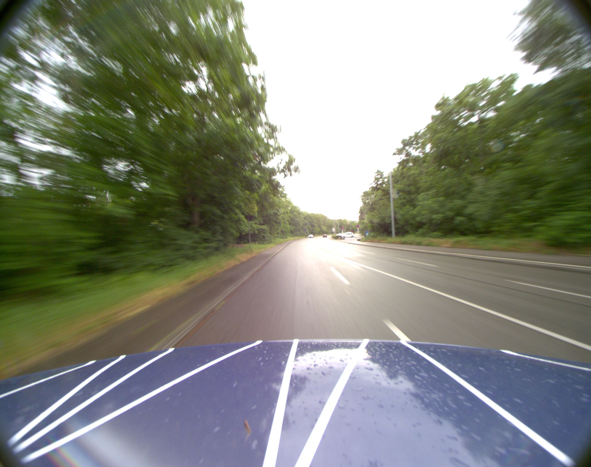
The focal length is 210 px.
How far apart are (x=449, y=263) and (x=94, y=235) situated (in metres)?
14.9

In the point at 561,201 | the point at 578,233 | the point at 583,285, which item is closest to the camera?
the point at 583,285

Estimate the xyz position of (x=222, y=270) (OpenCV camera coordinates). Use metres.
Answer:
(-3.13, 1.44, 8.74)

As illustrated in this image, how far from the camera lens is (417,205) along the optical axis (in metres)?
24.9

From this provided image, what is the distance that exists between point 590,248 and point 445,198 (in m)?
14.4

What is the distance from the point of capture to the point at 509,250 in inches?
460

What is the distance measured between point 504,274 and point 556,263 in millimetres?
3248

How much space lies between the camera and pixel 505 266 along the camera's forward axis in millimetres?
9059

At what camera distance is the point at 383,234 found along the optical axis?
32.9 meters

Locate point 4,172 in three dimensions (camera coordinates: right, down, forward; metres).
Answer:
(-6.16, -1.34, 4.38)

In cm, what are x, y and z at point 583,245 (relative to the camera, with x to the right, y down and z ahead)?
(1262, 40, 913)

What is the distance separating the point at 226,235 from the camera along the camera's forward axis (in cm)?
1373

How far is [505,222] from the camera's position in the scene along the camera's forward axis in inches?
527

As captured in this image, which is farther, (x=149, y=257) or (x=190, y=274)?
(x=149, y=257)

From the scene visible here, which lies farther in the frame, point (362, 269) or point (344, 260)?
point (344, 260)

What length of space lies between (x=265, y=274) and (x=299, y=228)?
69.9 metres

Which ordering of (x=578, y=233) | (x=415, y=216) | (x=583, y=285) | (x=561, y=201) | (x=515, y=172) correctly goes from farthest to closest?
(x=415, y=216) → (x=515, y=172) → (x=561, y=201) → (x=578, y=233) → (x=583, y=285)

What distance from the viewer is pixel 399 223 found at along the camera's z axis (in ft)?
95.3

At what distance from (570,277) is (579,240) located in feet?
14.0

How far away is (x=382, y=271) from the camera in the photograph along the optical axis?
866 cm

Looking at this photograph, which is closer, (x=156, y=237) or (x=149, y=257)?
(x=149, y=257)

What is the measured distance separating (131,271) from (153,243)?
5.73ft

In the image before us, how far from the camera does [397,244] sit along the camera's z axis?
23007 millimetres
